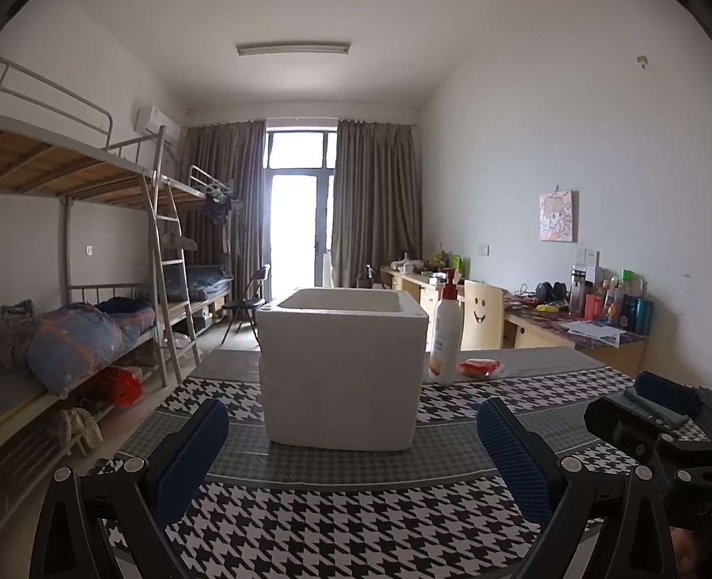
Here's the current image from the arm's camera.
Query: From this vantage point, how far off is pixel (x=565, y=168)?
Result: about 1.35 m
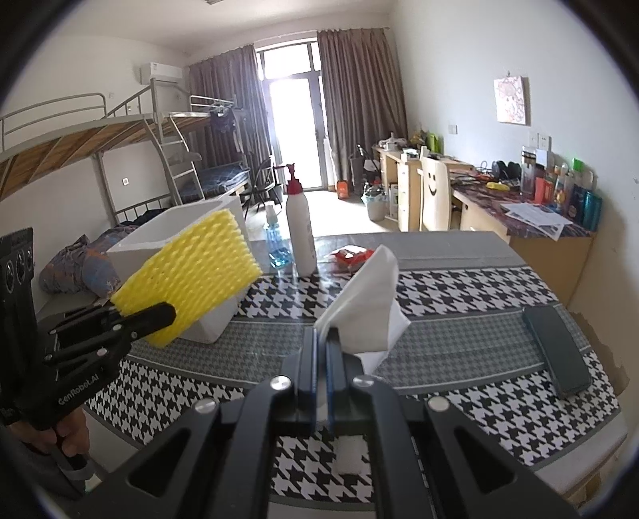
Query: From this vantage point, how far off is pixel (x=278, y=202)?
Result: about 3.40 m
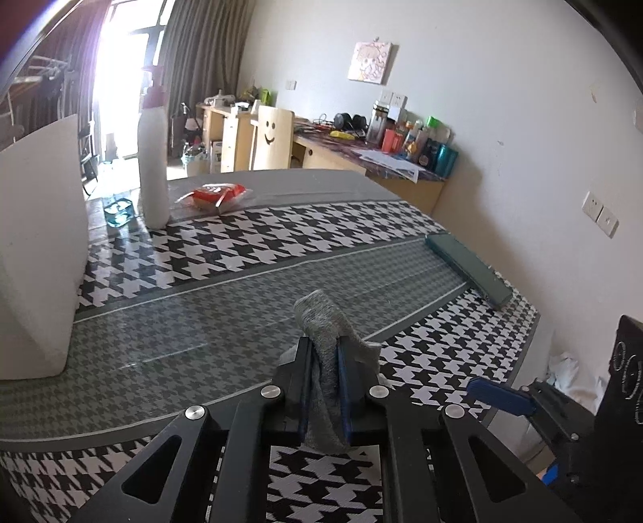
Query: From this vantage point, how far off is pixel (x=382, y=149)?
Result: about 1.03 m
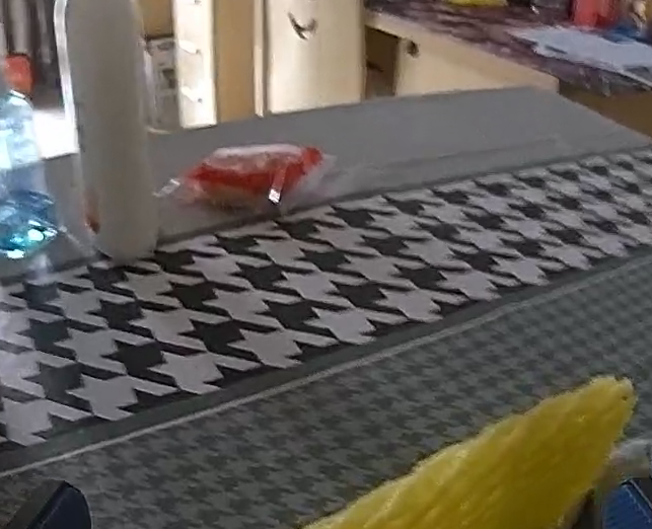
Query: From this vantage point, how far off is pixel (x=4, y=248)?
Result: about 0.32 m
